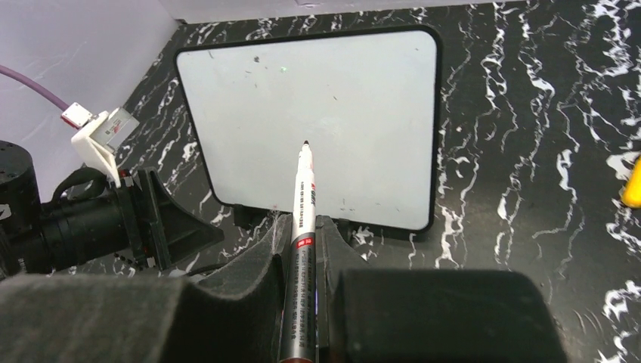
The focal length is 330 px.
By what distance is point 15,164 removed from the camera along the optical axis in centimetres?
22.2

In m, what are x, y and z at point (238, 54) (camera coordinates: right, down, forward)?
(-0.086, -0.137, 0.342)

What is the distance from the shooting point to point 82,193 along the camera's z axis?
295mm

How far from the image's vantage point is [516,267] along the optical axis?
0.335 metres

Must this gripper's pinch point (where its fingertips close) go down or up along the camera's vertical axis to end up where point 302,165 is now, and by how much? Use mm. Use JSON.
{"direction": "up", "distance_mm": 28}

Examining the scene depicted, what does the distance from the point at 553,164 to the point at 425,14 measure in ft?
1.106

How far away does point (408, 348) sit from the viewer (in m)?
0.029

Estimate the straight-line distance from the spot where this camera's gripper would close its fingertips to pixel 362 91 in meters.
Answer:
0.198

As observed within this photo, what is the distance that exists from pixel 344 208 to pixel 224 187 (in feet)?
0.563

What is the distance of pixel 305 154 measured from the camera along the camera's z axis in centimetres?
17.8

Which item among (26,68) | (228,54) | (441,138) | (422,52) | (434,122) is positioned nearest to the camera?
(422,52)

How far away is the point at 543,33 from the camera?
18.22 inches

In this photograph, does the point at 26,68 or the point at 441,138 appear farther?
the point at 26,68

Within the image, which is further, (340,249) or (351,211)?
(351,211)

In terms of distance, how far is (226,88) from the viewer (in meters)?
0.368

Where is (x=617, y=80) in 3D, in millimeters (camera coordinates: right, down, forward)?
(362, -127, 395)

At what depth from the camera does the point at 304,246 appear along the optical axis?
0.403 ft

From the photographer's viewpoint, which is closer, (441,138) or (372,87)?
(372,87)

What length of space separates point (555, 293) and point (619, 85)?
275 mm

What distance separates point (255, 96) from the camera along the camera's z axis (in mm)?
358

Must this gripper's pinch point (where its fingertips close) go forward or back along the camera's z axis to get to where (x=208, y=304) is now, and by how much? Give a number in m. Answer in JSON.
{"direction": "back", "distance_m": 0.107}

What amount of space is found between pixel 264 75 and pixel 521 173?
31.2 centimetres

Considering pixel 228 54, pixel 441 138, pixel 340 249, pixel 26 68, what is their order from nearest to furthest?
pixel 340 249, pixel 228 54, pixel 441 138, pixel 26 68

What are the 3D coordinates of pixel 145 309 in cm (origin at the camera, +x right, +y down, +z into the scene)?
(-1.7, 1.2, 3.2)

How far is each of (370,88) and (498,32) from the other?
12.64 inches

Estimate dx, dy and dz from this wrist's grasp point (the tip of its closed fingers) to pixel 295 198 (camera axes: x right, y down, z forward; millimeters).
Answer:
(-4, -11, 1)

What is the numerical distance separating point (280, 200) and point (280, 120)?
0.107 meters
